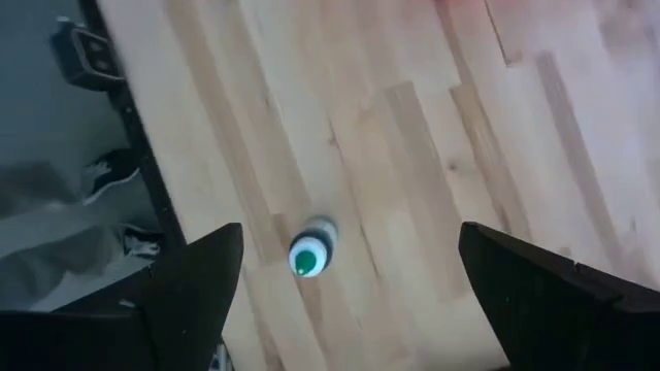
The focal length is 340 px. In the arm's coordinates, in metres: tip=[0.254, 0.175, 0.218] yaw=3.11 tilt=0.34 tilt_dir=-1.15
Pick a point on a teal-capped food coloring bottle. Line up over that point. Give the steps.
Teal-capped food coloring bottle: at (308, 254)
Where the gripper would land: (373, 191)
Offset right in the picture ≈ -0.044 m
Offset up in the picture ≈ -0.038 m
Picture right, in the arm's axes = (cos(yaw), sin(yaw)) = (cos(3.11), sin(3.11)) = (-1.000, 0.032)
Picture up, in the arm's axes = (-sin(yaw), cos(yaw)) = (-0.032, -1.000)
Move = offset right × picture right + offset up × picture up = -0.044 × (-1.000, 0.032) + (-0.038) × (-0.032, -1.000) = (0.045, 0.037) m
New position = tip + move = (0.254, 0.175) + (0.045, 0.037) = (0.299, 0.212) m
Distance to move = √(0.045² + 0.037²) = 0.058 m
Already lined up (within 0.02 m)? 0.058 ≥ 0.02, so no
